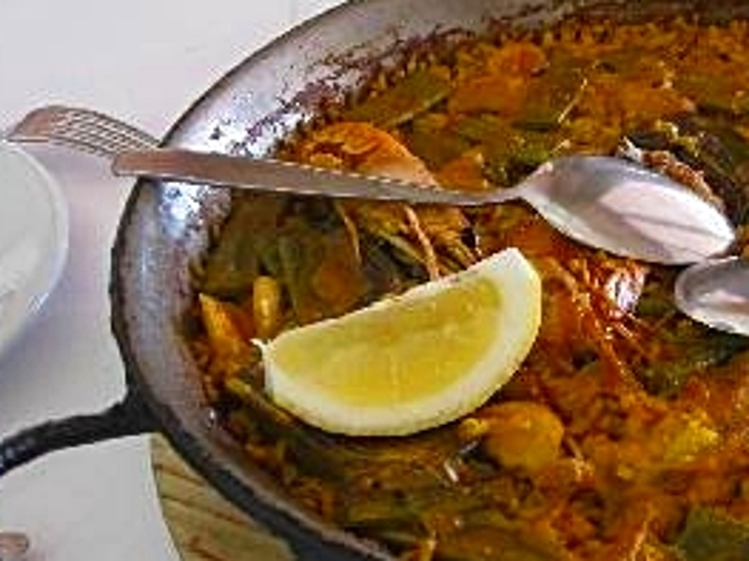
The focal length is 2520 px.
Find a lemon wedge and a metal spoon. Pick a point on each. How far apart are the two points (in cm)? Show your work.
Lemon wedge: at (411, 351), depth ≈ 83.9 cm
Metal spoon: at (551, 189), depth ≈ 92.2 cm
Difference in the image plane ≈ 7.1 cm
Depth difference = 92.2 - 83.9 = 8.3 cm
Total distance = √(difference in the image plane² + depth difference²) = √(7.1² + 8.3²) = 10.9 cm
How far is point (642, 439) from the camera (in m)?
0.825
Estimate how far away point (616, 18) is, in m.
1.042
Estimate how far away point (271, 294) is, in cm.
89.9
